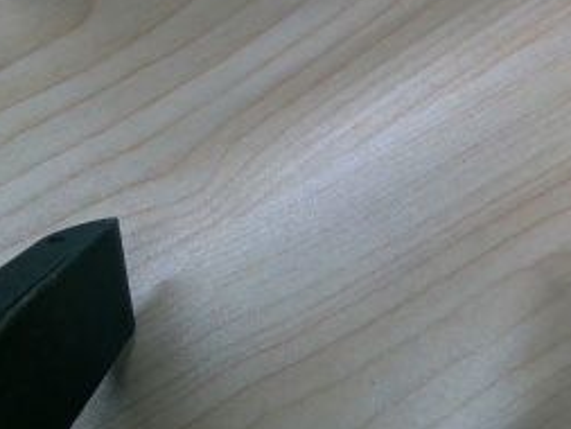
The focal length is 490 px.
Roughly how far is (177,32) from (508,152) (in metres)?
0.092

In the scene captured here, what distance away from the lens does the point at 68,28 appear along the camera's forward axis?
13.9cm

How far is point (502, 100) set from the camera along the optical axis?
0.402ft

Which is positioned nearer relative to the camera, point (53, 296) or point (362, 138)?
point (53, 296)

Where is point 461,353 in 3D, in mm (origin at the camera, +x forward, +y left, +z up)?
(99, -37, -29)

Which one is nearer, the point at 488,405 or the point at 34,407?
the point at 34,407

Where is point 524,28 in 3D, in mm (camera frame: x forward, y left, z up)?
(131, -66, 51)

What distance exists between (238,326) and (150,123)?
0.055 metres

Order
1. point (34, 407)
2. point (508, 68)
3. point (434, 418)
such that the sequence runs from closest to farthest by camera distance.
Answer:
1. point (34, 407)
2. point (434, 418)
3. point (508, 68)

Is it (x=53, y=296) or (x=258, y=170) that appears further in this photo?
(x=258, y=170)

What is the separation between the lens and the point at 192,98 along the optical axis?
126mm

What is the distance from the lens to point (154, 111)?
0.125 meters

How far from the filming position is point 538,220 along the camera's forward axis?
109 millimetres

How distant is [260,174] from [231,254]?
0.066 ft

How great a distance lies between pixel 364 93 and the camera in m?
0.125

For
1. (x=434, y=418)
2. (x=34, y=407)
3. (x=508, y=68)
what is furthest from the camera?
(x=508, y=68)

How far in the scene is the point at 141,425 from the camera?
9.8 cm

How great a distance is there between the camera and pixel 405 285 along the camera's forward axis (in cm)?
10.4

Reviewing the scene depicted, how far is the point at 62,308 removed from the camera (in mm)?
72

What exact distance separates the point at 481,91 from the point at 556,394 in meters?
0.075

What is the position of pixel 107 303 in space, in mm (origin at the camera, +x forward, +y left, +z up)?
(83, 29, -15)

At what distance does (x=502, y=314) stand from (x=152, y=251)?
0.077 metres
